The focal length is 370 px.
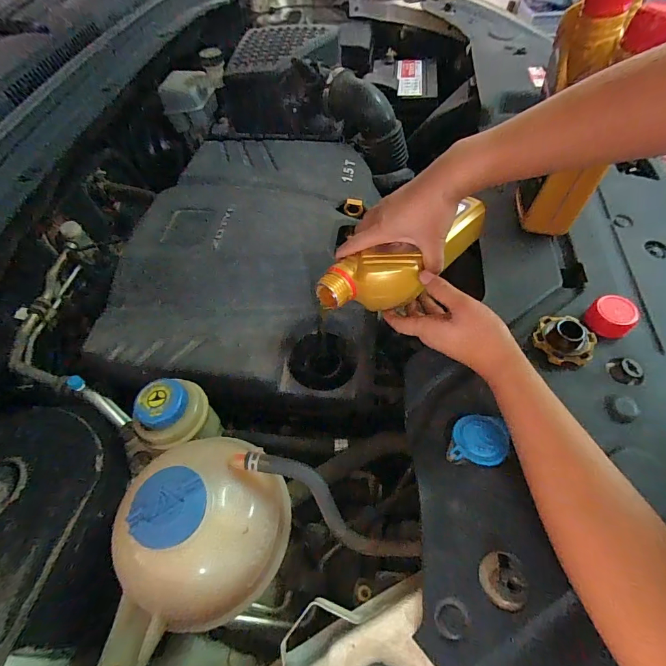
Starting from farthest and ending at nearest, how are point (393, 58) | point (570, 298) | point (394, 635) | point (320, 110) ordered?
point (393, 58) → point (320, 110) → point (570, 298) → point (394, 635)

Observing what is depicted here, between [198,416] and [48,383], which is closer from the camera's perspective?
[198,416]

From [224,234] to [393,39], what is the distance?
0.835 metres

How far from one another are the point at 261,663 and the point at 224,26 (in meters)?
1.295

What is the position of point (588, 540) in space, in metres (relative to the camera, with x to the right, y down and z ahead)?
(0.189, 0.153, 0.276)

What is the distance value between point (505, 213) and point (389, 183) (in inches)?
11.70

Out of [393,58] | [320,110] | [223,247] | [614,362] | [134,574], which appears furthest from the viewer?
[393,58]

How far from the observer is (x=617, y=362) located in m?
0.407

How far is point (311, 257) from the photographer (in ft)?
1.875

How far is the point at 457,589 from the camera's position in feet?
0.940

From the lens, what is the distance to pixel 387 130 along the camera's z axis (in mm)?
752

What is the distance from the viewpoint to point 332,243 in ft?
1.933

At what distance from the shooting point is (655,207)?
22.67 inches

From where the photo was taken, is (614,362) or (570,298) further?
(570,298)

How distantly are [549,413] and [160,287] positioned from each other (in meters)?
0.530

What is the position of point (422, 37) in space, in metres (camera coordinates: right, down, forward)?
(0.231, -0.764, 0.963)

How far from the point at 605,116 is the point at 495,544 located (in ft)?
1.184

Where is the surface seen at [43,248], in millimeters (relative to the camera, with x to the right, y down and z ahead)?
(-564, -165, 725)

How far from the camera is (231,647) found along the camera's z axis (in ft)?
1.427

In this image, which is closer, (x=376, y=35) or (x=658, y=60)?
(x=658, y=60)

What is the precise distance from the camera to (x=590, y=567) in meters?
0.265

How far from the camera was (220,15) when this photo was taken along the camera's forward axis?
0.944 m

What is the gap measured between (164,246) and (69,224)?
0.319m
